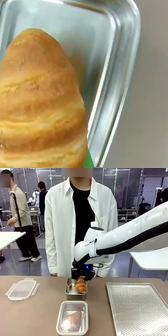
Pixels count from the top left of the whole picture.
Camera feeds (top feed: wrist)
**what is distance between the croissant located at 36,117 and the spot at pixel 38,42
(in centimeters) No need to be exact. Just the number.**
3

**what is distance between the spot at pixel 113,34 and the empty container located at 25,12
(in centimeters) No need to be exact. Just the number.**
8

**what is distance between the spot at pixel 45,67 and the spot at pixel 93,26
(in centimeters) No need to be exact. Just the number.**
10

**what is distance between the spot at pixel 52,85 and the spot at pixel 8,136
(in centimeters) No need to be exact. Just the number.**
3

**Distance of the empty container located at 25,12 from camera < 50 cm? True or false?**
True.

**Is the spot at pixel 93,26 out past 40 cm from the camera? True or false?**
False.

